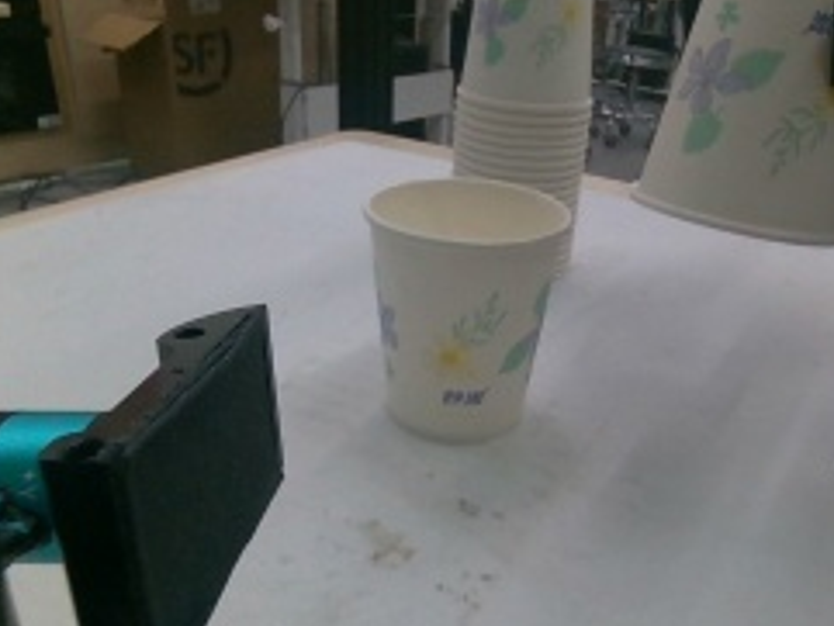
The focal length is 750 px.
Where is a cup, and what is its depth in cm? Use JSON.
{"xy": [455, 368], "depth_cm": 25.6}
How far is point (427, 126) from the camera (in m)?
2.570
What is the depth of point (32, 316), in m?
0.336
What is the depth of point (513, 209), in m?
0.289
